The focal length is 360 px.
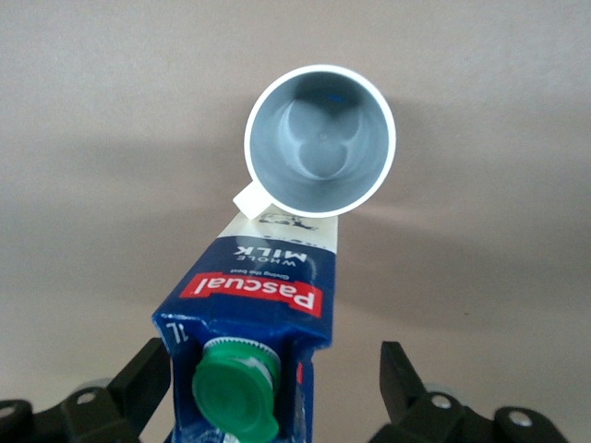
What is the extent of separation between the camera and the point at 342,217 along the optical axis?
0.981 ft

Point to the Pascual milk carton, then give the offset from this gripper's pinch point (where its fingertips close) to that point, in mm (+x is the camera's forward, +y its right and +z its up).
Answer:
(254, 324), offset (-42, -5, 29)

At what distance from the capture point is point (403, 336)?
0.33 m

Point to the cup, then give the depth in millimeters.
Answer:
(319, 137), 277 millimeters

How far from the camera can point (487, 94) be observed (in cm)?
26.0

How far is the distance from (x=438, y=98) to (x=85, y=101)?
281 mm

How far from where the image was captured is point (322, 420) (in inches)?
14.38

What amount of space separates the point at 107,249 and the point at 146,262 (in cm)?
3.9

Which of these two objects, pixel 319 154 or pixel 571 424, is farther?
pixel 571 424

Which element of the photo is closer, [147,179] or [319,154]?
[319,154]

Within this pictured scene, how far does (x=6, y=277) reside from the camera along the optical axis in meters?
0.35

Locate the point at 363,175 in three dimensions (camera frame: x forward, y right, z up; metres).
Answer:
(0.240, 0.044, 0.033)

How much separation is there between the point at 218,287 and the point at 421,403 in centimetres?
8.1

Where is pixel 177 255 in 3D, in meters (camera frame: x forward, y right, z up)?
(0.326, -0.110, -0.027)

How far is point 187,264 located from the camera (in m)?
0.33

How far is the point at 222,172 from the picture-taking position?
0.30 meters

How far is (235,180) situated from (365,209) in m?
0.11

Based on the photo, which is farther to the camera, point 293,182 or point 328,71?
point 293,182

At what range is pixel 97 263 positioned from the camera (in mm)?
338
